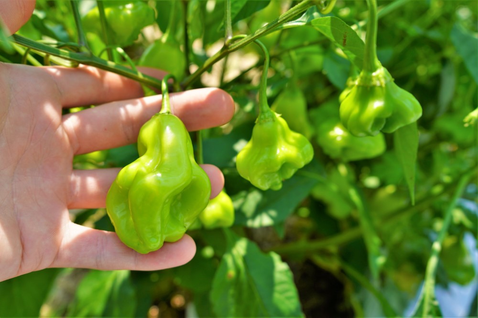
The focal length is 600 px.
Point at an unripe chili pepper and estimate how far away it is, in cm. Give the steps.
Position in the image: (159, 185)
Edge pixels: (142, 251), (166, 78)
Span in the image = √((166 - 142)² + (251 - 78)²) = 175 px
Real span ≈ 7.9 cm
Depth = focal length × real span / span in the image = 600 × 7.9 / 175 = 27.1 cm
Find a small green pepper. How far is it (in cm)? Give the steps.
Position in the image: (272, 152)
Edge pixels: (251, 183), (289, 129)
Span in the image = √((289 - 251)² + (183 - 129)²) = 66 px
Real span ≈ 3.1 cm
Depth = focal length × real span / span in the image = 600 × 3.1 / 66 = 28.2 cm
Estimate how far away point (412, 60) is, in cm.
40.1
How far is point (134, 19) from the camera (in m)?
0.311
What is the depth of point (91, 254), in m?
0.298
